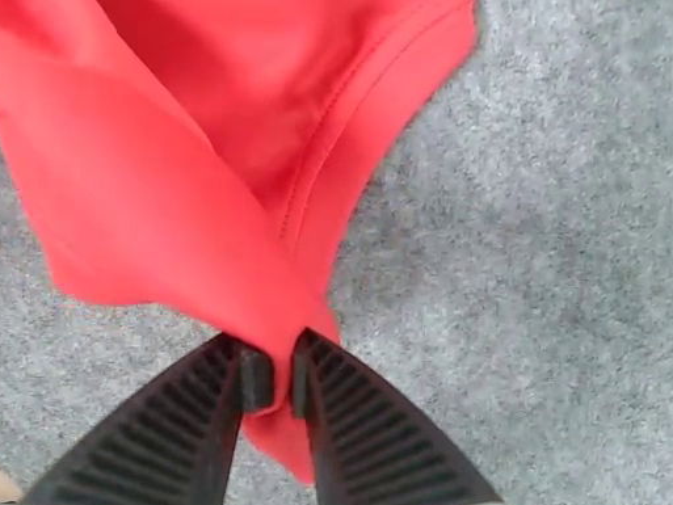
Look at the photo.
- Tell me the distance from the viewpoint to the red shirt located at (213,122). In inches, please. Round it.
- Roughly 8 in.
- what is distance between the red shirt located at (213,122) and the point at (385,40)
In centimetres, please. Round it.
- I get 7 cm.
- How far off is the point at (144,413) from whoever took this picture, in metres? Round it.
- The camera is 0.10 m from the point at (144,413).
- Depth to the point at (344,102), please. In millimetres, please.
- Its depth is about 207 mm.
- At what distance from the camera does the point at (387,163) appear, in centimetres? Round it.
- Depth: 23 cm.
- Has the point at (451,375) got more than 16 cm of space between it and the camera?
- yep
